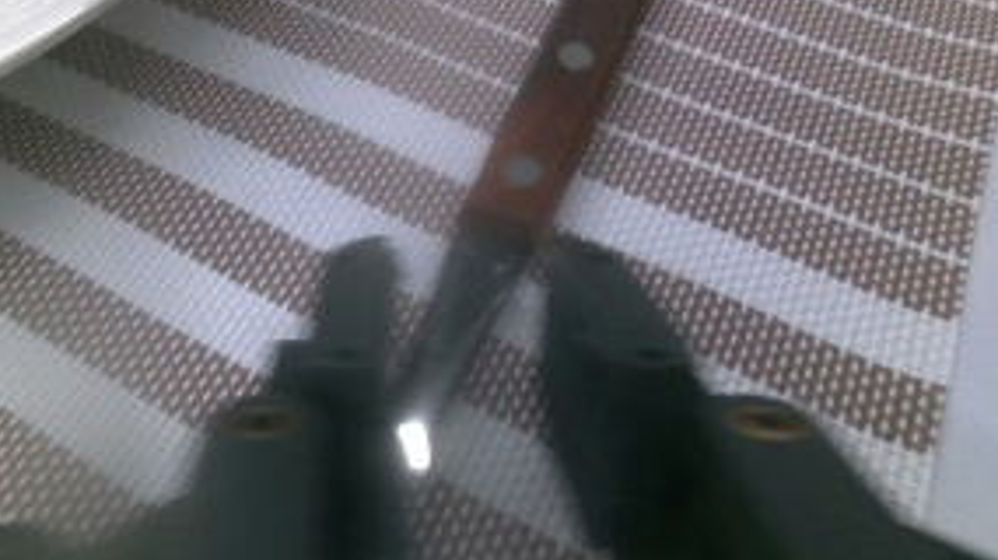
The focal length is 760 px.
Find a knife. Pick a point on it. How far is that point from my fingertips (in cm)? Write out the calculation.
Where the fingertips would meet: at (457, 313), depth ≈ 11.2 cm
Knife: at (541, 124), depth ≈ 12.7 cm
Forward = object depth − fingertip depth = 12.7 − 11.2 = 1.5 cm
Right of the fingertips ≈ 1.5 cm
Down from the fingertips ≈ -3.0 cm
Distance = √(forward² + right² + down²) = √(1.5² + 1.5² + (-3.0)²) = 3.7 cm
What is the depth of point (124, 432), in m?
0.11
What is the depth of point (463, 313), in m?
0.10
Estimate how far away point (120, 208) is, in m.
0.13
